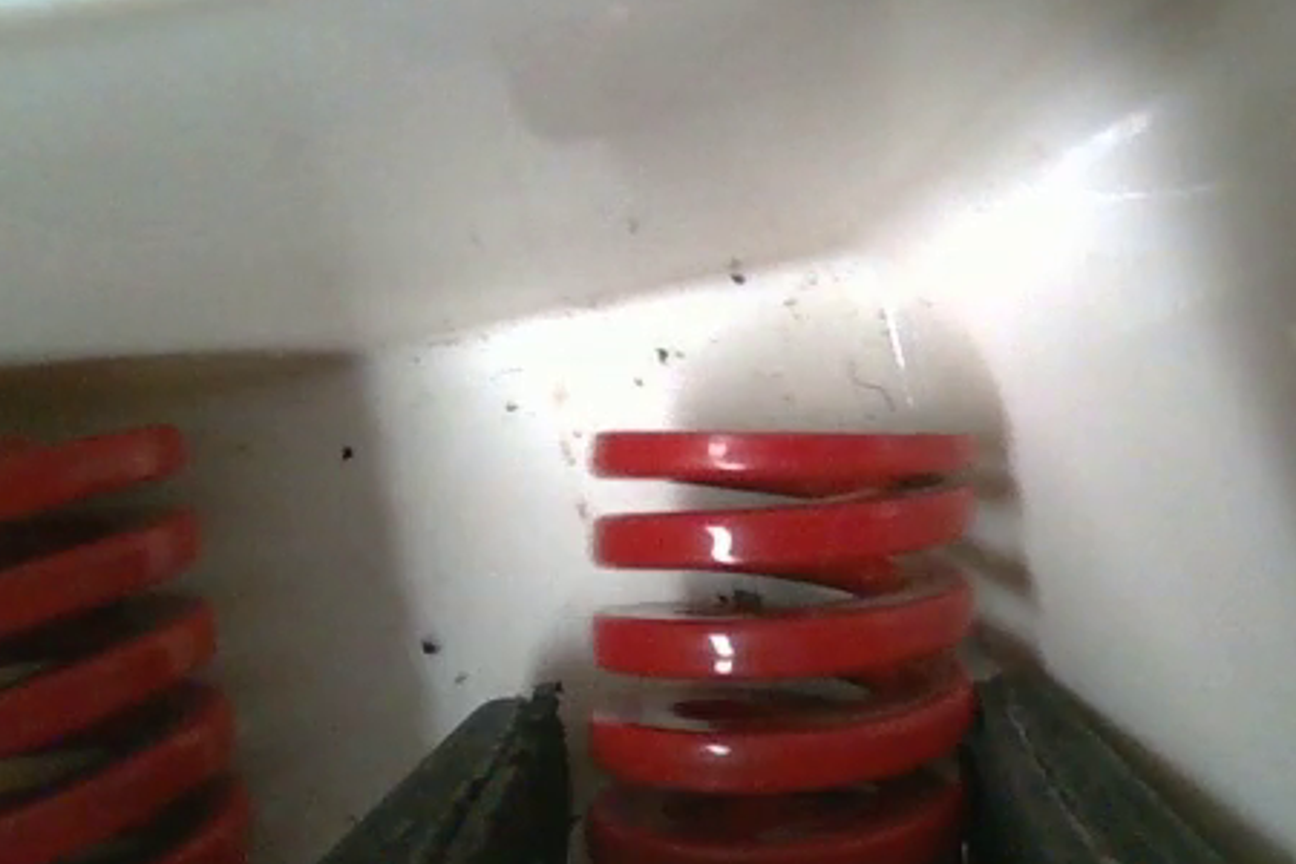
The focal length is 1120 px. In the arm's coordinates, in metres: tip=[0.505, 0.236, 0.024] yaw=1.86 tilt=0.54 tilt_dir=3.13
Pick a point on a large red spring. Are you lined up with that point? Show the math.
Large red spring: pixel (773, 833)
Where the gripper would land: (734, 746)
Gap right in the picture ≈ 0.000 m
Gap up in the picture ≈ -0.001 m
Picture right, in the arm's axes = (cos(yaw), sin(yaw)) = (cos(1.86), sin(1.86)) = (-0.285, 0.958)
Picture up, in the arm's axes = (-sin(yaw), cos(yaw)) = (-0.958, -0.285)
Move = gap right × picture right + gap up × picture up = 0.000 × (-0.285, 0.958) + (-0.001) × (-0.958, -0.285) = (0.001, 0.000) m
New position = tip + move = (0.505, 0.236) + (0.001, 0.000) = (0.506, 0.236) m
Length of the move = √(0.001² + 0.000²) = 0.001 m
Lined up (within 0.02 m)? 0.001 < 0.02, so yes
